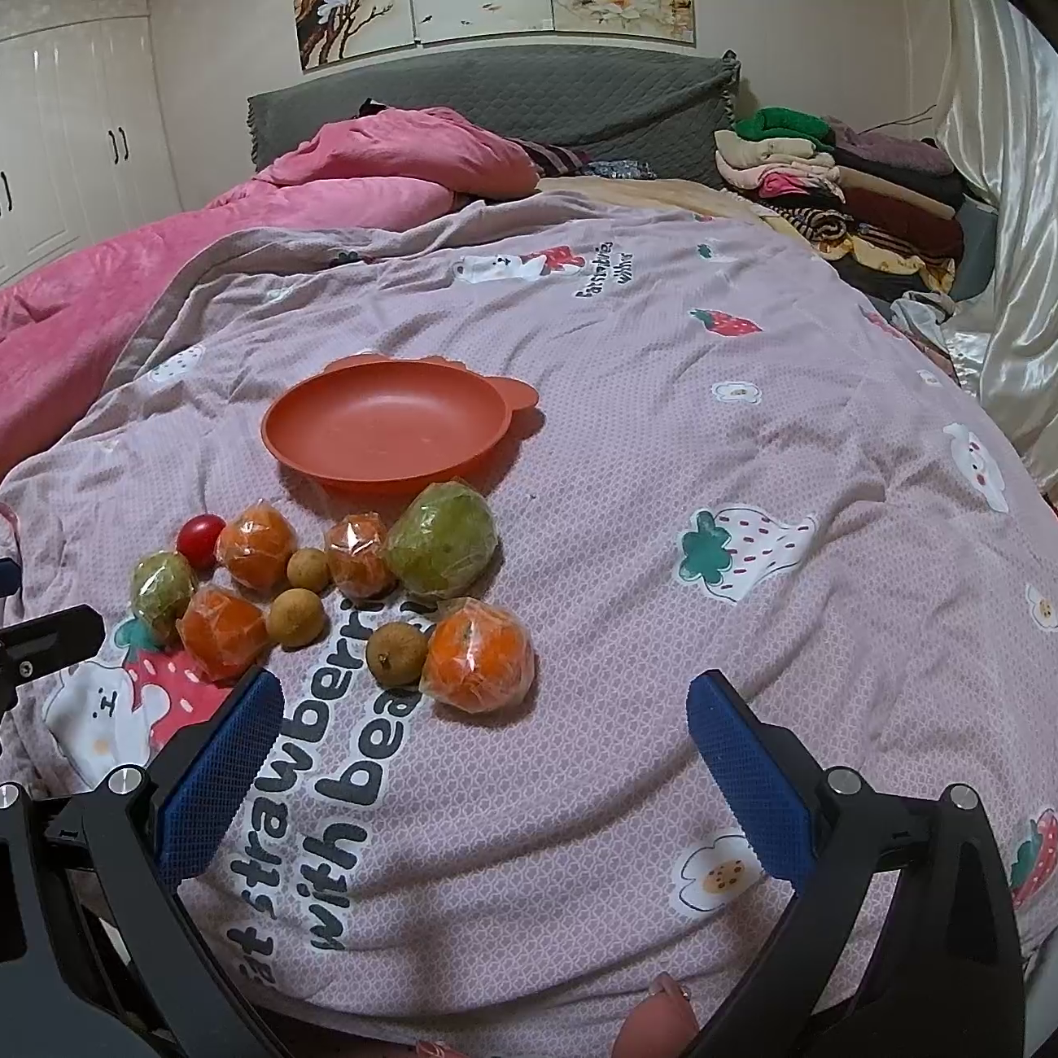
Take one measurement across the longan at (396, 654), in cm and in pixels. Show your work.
Real size ≈ 2.7 cm
Endpoints: (396, 622), (396, 689)
Size in the image = 689 - 622 = 67 px
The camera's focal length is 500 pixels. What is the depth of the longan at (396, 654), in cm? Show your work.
Depth = focal length * real size / size in the image = 500 * 2.7 / 67 = 20.1 cm
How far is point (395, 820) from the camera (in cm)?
15.1
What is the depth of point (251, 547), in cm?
22.2
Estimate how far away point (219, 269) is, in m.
0.450
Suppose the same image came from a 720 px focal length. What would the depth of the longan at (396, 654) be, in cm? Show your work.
Depth = focal length * real size / size in the image = 720 * 2.7 / 67 = 29.0 cm
